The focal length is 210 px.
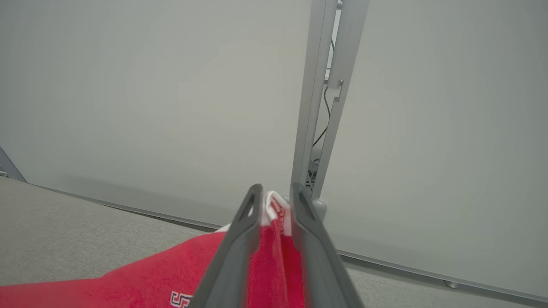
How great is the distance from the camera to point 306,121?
1.298 feet

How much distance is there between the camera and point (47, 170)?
0.639 m

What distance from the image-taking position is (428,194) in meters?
0.405

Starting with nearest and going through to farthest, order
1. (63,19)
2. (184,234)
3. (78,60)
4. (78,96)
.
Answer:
(184,234) → (63,19) → (78,60) → (78,96)

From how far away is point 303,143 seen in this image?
16.65 inches

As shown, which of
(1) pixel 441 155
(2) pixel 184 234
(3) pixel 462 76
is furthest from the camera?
(1) pixel 441 155

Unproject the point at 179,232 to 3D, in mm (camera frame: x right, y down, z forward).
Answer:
(-114, 74, 256)

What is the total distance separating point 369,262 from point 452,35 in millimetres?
516

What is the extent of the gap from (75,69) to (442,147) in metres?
0.771

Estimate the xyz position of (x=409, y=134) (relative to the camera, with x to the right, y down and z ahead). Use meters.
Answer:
(0.233, -0.063, 0.357)

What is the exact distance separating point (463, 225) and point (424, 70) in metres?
0.326

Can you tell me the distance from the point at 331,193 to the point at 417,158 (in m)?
0.178

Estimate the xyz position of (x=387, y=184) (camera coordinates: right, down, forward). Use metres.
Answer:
(0.229, 0.027, 0.422)

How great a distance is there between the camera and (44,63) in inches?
18.65

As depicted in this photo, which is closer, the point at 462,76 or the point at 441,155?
the point at 462,76

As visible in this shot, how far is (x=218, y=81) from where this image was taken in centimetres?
39.4

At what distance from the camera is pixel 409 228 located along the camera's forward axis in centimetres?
46.3

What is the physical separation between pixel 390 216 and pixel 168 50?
56.0 centimetres

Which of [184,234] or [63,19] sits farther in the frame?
[63,19]

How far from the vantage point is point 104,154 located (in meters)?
0.579

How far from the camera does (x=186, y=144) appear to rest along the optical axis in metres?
0.499

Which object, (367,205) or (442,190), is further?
(367,205)

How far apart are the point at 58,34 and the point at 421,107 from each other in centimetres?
72.6
